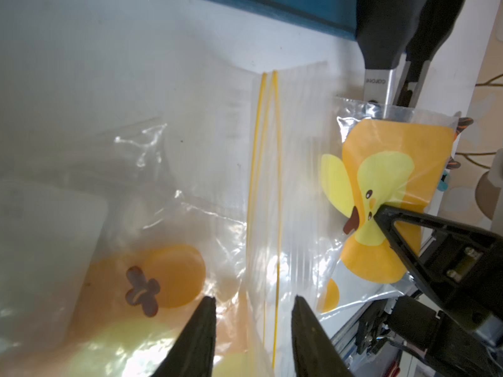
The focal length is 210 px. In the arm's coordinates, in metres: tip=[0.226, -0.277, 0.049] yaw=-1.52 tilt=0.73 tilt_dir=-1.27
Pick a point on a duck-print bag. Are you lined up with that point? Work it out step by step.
Duck-print bag: pixel (378, 156)
Going straight down, the gripper lands at: (218, 270)
Gap right in the image: about 0.129 m
Gap up in the image: about 0.049 m
Image right, in the arm's axes = (cos(yaw), sin(yaw)) = (cos(-1.52), sin(-1.52)) = (0.051, -0.999)
Image up, in the arm's axes = (-sin(yaw), cos(yaw)) = (0.999, 0.051)
Move = gap right * image right + gap up * image up = 0.129 * (0.051, -0.999) + 0.049 * (0.999, 0.051) = (0.056, -0.126) m
Goal = tip + move = (0.226, -0.277) + (0.056, -0.126) = (0.282, -0.403) m
Length of the move = sqrt(0.056^2 + (-0.126)^2) = 0.138 m
Lined up (within 0.02 m)? 0.138 >= 0.02, so no
